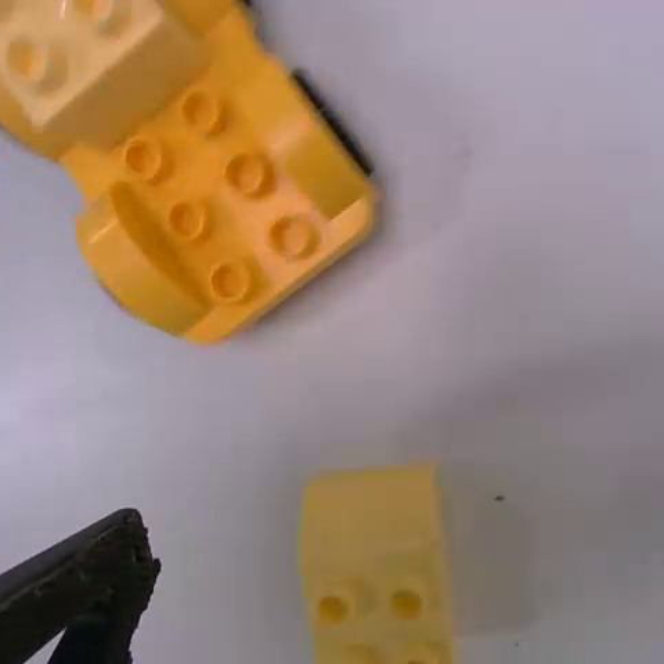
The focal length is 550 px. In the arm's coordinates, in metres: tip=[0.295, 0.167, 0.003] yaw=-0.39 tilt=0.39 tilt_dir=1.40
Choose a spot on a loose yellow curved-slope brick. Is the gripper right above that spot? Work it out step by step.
Loose yellow curved-slope brick: at (371, 547)
Where the gripper would land: (424, 486)
Error right in the image ≈ -0.012 m
Error up in the image ≈ -0.011 m
Image right, in the arm's axes = (cos(yaw), sin(yaw)) = (cos(-0.39), sin(-0.39)) = (0.925, -0.380)
Image up, in the arm's axes = (-sin(yaw), cos(yaw)) = (0.380, 0.925)
Move = error right * image right + error up * image up = -0.012 * (0.925, -0.380) + (-0.011) * (0.380, 0.925) = (-0.015, -0.006) m
New position = tip + move = (0.295, 0.167) + (-0.015, -0.006) = (0.280, 0.161) m
Length of the move = sqrt((-0.015)^2 + (-0.006)^2) = 0.016 m
Lined up (within 0.02 m)? 0.016 < 0.02, so yes
